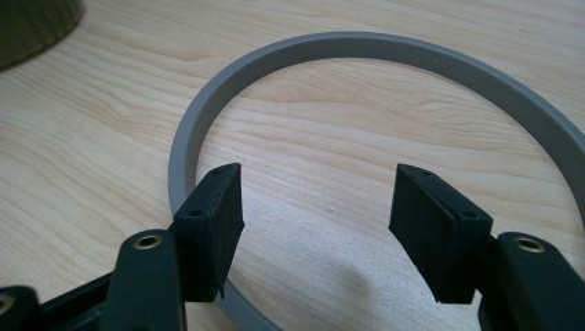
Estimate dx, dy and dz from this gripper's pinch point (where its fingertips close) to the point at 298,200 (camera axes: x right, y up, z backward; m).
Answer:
(-0.006, -0.010, -0.030)

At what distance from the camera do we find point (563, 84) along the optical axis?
0.683 ft

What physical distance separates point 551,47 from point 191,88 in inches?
11.02

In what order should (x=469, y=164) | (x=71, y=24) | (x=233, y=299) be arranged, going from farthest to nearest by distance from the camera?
(x=71, y=24)
(x=469, y=164)
(x=233, y=299)

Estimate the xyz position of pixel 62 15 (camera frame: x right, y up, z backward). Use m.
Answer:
(-0.166, 0.108, -0.215)

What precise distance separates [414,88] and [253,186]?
12.9 centimetres

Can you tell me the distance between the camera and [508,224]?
13.9 cm

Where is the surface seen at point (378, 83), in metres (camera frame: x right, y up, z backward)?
(0.058, 0.055, -0.200)

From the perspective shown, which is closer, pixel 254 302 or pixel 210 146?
pixel 254 302

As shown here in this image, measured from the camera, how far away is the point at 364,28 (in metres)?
0.245

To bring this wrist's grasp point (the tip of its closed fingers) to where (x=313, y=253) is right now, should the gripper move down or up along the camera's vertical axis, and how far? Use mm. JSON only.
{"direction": "down", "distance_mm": 30}

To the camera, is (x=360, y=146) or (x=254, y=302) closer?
(x=254, y=302)

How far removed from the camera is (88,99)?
0.179 m

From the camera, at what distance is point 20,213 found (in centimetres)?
13.2

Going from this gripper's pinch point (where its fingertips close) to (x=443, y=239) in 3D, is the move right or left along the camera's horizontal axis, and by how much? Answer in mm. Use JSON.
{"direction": "right", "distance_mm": 28}

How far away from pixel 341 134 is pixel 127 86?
0.450 feet

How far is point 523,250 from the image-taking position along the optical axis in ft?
0.204

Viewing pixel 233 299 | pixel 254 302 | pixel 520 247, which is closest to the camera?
pixel 520 247

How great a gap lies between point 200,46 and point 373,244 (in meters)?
0.183

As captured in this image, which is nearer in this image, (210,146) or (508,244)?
(508,244)

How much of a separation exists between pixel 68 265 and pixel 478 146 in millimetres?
207

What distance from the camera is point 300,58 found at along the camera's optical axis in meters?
0.208

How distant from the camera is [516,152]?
0.547ft

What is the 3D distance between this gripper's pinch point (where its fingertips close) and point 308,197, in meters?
0.032

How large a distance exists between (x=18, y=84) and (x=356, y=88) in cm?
21.2

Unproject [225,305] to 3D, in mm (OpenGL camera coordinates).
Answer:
(-18, -39, -83)

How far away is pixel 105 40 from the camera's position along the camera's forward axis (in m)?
0.219
